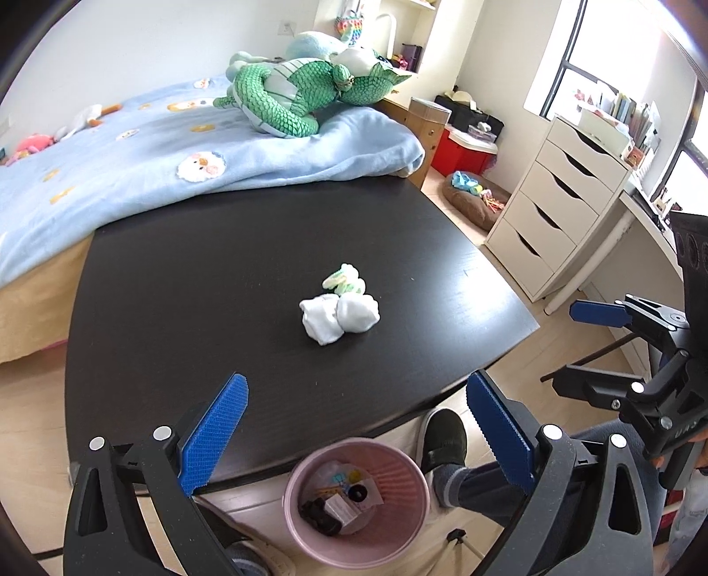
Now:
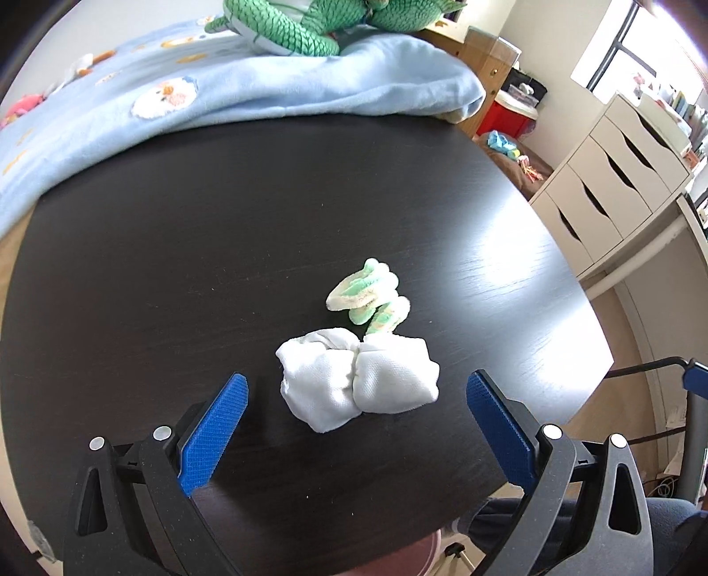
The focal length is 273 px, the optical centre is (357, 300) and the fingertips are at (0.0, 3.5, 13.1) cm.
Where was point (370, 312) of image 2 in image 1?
[344, 287]
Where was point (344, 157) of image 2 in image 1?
[327, 212]
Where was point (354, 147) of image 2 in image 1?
[333, 206]
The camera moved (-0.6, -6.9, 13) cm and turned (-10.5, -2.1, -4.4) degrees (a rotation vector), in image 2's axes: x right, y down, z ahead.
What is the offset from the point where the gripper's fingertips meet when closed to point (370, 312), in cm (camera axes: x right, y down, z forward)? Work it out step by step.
Same point in image 1: (344, 287)
Lens distortion: small
Corrected for the turn = (344, 287) rotated by (10.5, 2.1, 4.4) degrees = (357, 235)
Parallax in y = 235 - 312 = -77 px
Pixels from centre = 235 - 300 = -65 px
Depth = (focal length · move down - pixels from centre · move ahead) / parallax = (273 · (-6.9) - (-65) · 13) / (-77) = (-1883.7 - (-845)) / (-77) = -1038.7 / (-77) = 13.5 cm
Right of the camera = (x - centre x) · depth / focal length = (370 - 357) · 13.5 / 273 = 0.6 cm
Down from the camera = (y - centre y) · depth / focal length = (312 - 300) · 13.5 / 273 = 0.6 cm
Offset = (right, down, depth) - fingertips = (0.6, 0.6, 13.5) - (0.0, 3.5, 13.1) = (0.6, -2.9, 0.4) cm
Between the fingers? no
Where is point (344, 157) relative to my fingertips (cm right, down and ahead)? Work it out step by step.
Same point in image 1: (327, 212)
Lens distortion: too large to triangulate
Depth ≈ 22.1 cm
Right of the camera ≈ -1.1 cm
Down from the camera ≈ -12.9 cm
Offset = (right, down, depth) - fingertips = (-1.1, -12.9, 22.1) - (0.0, 3.5, 13.1) = (-1.1, -16.4, 9.0) cm
Between the fingers? no
